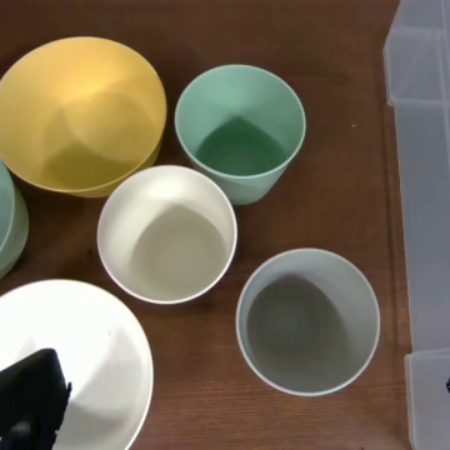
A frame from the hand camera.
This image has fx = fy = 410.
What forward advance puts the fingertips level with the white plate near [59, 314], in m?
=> 0.14
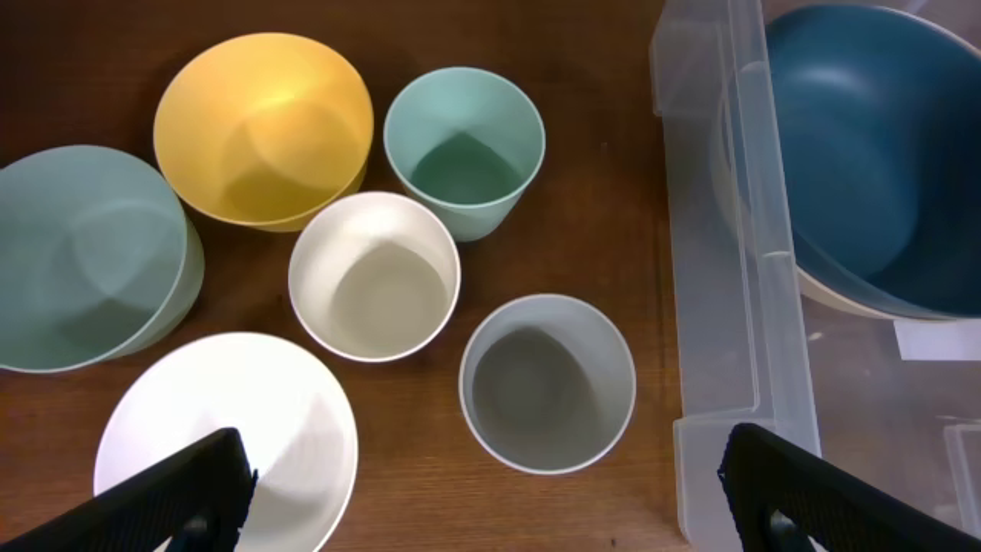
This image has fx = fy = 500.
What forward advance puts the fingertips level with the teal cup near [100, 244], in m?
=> 0.20
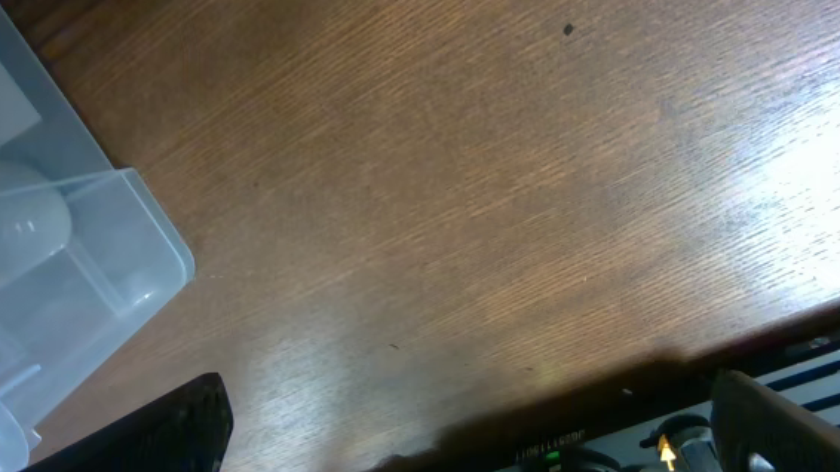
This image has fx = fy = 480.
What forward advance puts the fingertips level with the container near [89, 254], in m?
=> 0.19
